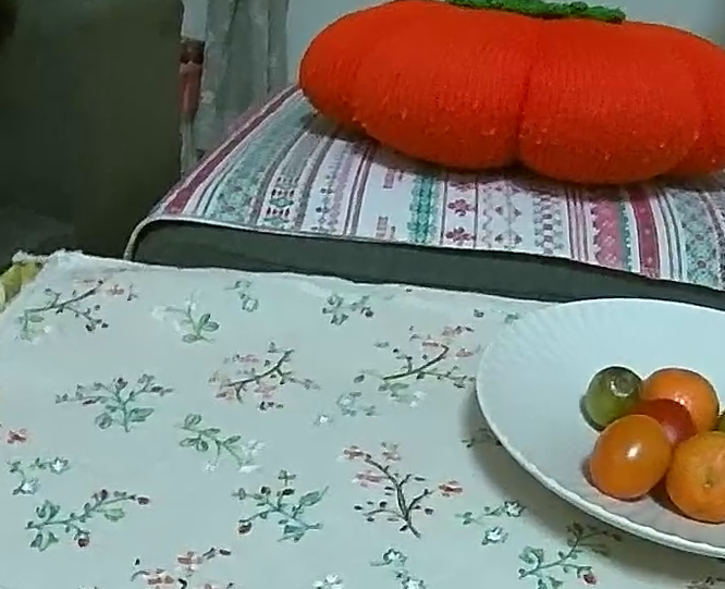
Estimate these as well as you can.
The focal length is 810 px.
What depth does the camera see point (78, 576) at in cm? 28.3 centimeters.
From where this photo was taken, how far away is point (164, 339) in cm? 42.8 centimeters.
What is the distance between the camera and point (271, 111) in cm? 75.5 centimeters.
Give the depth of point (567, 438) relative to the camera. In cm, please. 35.0 centimeters.
